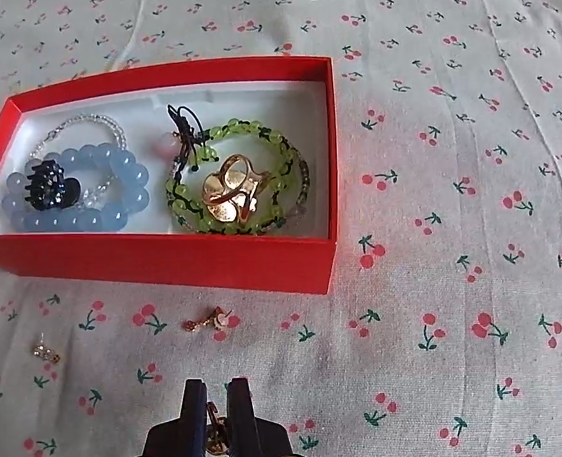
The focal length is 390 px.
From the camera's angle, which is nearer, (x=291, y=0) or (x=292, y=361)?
(x=292, y=361)

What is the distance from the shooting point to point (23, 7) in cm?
31.4

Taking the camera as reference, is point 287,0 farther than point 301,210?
Yes

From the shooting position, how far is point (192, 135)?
6.54 inches

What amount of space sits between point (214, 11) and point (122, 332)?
25.4 centimetres

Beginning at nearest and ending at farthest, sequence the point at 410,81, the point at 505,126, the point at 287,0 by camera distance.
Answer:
the point at 505,126, the point at 410,81, the point at 287,0

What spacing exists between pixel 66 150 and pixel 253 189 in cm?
9.7

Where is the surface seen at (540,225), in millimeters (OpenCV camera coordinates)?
(142, -8, 179)

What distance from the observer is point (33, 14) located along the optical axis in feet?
1.013

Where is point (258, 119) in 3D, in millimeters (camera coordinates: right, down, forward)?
(-9, -49, 174)

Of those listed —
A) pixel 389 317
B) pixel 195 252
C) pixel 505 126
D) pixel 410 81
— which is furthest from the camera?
pixel 410 81

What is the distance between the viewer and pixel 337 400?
0.145 m

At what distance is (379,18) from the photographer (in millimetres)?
267

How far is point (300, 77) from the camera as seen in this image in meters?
0.174

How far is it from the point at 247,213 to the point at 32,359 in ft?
0.428

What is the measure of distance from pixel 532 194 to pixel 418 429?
0.141 metres

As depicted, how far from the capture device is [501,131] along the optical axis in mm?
209

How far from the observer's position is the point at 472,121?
0.211 meters

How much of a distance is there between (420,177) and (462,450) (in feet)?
0.435

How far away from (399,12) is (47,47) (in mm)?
308

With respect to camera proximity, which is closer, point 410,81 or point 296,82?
point 296,82

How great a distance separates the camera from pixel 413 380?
0.145 metres

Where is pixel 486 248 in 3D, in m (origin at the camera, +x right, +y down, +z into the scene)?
(0.103, 0.006, 0.176)
